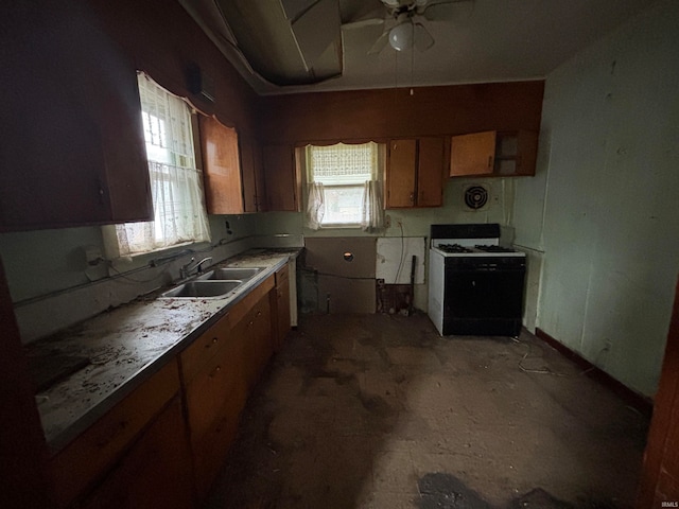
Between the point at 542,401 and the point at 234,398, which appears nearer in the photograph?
the point at 234,398

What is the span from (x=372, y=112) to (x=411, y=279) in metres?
1.99

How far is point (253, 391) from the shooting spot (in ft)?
6.73

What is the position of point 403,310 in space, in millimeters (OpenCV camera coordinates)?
(830, 720, 3566)

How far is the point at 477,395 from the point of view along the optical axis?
205 cm

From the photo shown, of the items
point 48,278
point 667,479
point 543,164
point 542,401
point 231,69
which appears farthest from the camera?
point 543,164

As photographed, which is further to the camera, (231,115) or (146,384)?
(231,115)

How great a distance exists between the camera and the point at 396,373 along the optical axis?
91.5 inches

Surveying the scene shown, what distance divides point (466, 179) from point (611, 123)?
133 centimetres

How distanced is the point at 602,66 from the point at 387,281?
2.67 m

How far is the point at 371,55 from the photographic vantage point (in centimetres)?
232

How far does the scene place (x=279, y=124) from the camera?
121 inches

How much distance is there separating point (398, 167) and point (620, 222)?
189cm

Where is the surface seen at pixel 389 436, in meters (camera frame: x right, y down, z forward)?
(0.31, 1.12, 1.69)

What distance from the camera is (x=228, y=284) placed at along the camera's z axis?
210cm

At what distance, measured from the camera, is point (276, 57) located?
2.04 m

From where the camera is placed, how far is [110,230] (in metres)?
1.46

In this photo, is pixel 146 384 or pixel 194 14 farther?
pixel 194 14

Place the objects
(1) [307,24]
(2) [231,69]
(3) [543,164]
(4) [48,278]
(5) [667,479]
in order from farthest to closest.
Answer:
(3) [543,164] > (2) [231,69] > (1) [307,24] > (4) [48,278] > (5) [667,479]

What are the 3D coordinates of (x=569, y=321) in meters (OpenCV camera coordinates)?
(2.04, 0.60, 2.45)

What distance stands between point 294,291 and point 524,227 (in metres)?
2.65

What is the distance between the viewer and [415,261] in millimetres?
3461

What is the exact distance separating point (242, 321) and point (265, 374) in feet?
2.54
